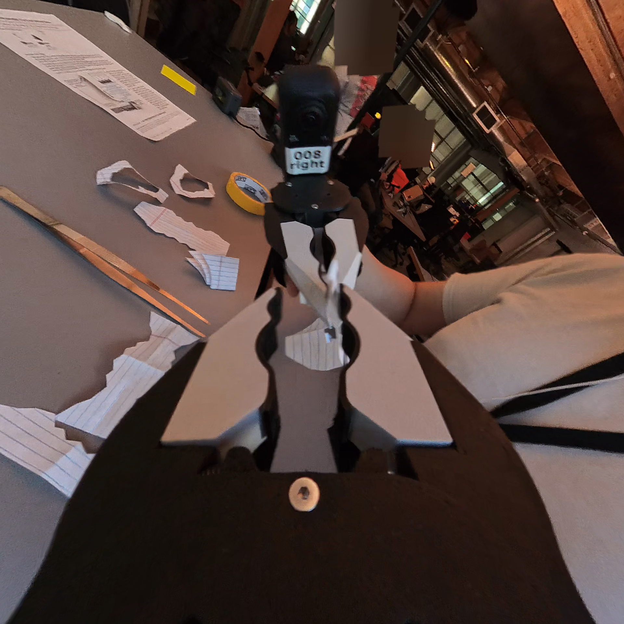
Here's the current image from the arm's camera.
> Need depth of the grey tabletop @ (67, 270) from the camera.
That's 0.259 m.
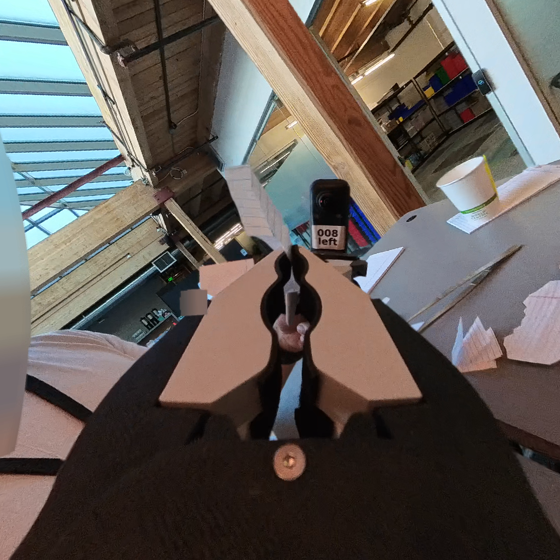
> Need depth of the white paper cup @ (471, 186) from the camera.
That's 0.496 m.
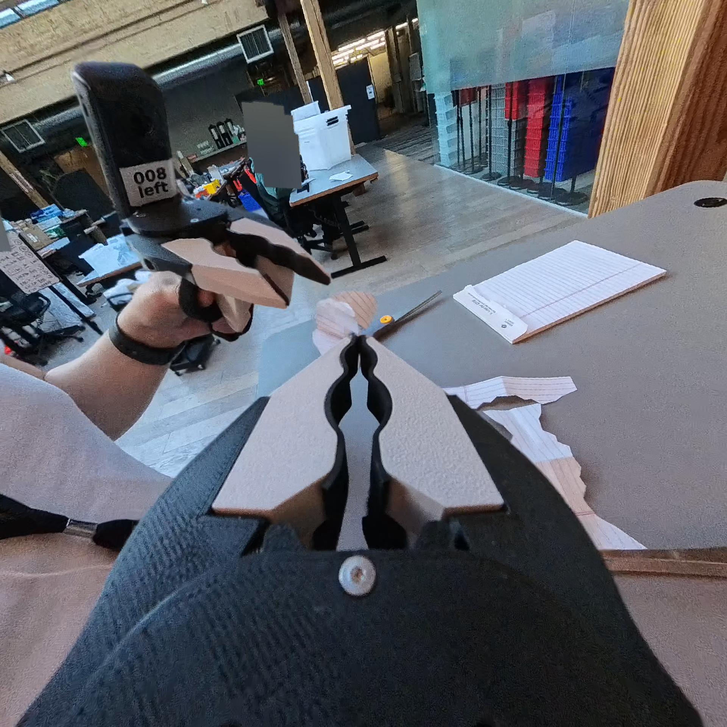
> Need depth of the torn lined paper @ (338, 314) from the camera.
That's 0.161 m.
